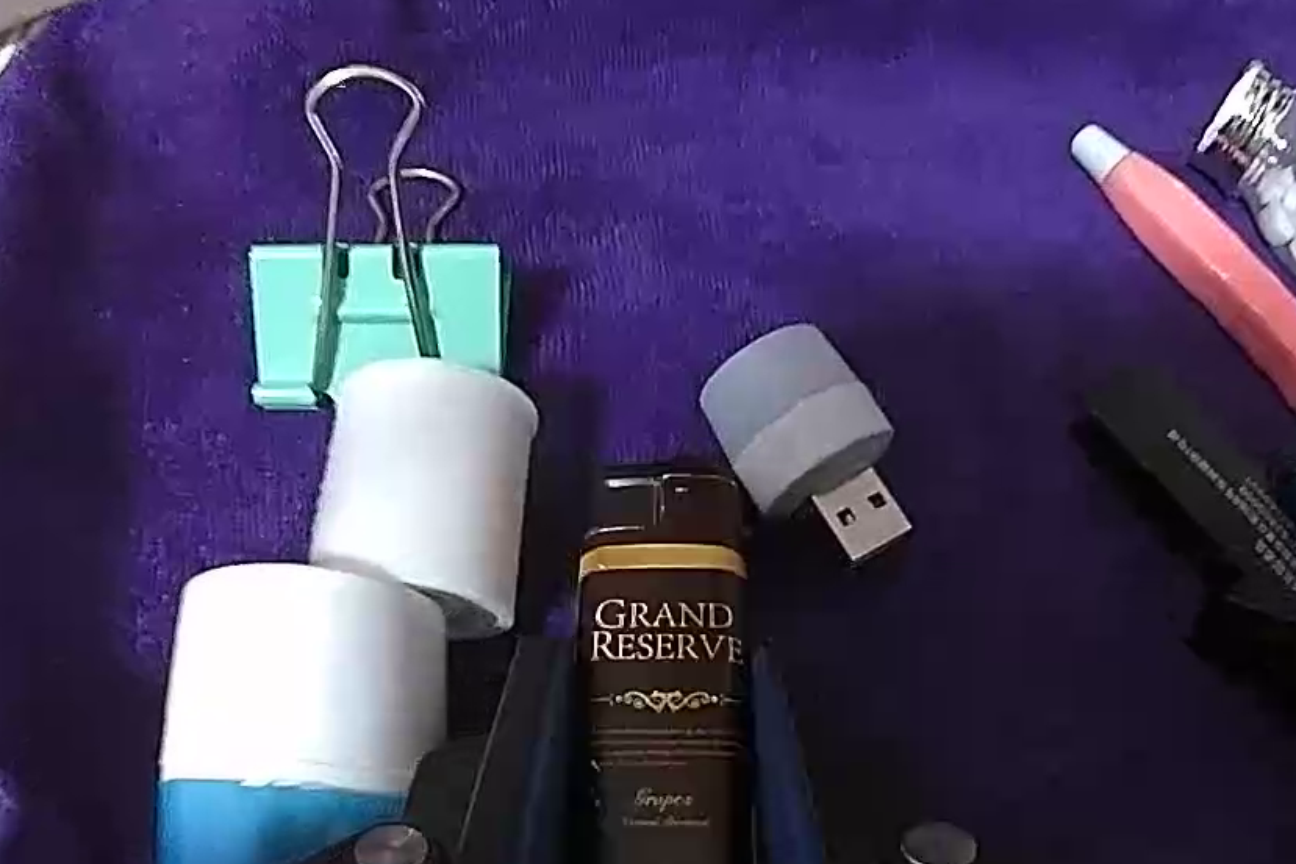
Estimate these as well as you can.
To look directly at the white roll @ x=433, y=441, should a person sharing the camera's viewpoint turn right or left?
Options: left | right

left

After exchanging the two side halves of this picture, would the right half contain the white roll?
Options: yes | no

yes

